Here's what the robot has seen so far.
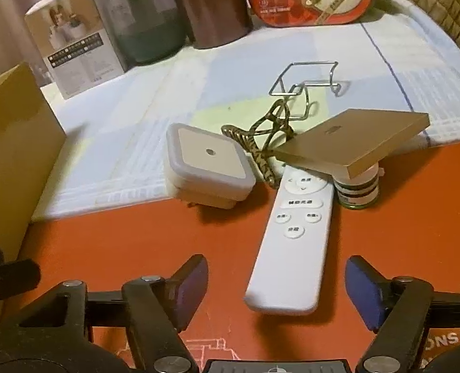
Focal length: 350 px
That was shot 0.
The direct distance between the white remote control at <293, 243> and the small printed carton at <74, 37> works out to fifty-three centimetres.
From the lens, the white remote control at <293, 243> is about twenty-one centimetres away.
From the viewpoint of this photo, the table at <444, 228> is nineteen centimetres away.
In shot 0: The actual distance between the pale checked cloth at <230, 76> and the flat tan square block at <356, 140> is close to twenty-five centimetres.
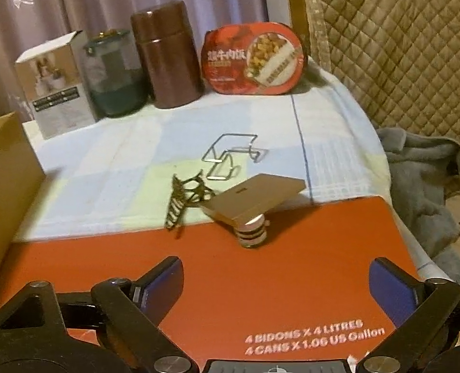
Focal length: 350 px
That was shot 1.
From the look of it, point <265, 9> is one hundred thirty-seven centimetres from the camera.
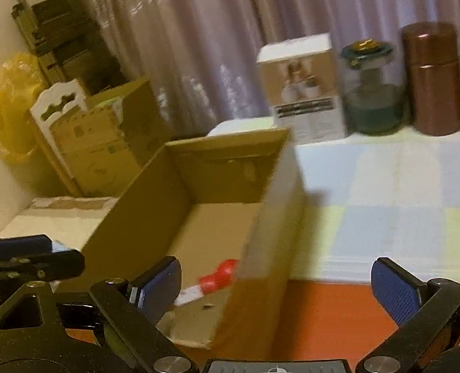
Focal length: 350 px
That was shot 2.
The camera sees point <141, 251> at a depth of fifty centimetres.
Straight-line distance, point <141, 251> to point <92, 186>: one hundred six centimetres.
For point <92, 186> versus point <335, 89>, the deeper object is point <92, 186>.
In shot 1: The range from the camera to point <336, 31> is sixty-two centimetres.
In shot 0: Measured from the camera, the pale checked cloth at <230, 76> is forty-four centimetres away.
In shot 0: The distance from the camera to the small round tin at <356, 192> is twenty-two centimetres.
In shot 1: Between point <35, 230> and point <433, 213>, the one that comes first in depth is point <35, 230>.
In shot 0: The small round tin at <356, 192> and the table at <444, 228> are six centimetres apart.
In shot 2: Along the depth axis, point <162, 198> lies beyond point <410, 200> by nine centimetres.
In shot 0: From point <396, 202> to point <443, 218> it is three centimetres.
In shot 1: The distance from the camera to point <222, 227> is thirty-eight centimetres.
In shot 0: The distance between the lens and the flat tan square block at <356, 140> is twenty-three centimetres.
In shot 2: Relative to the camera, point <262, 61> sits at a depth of sixty-one centimetres.
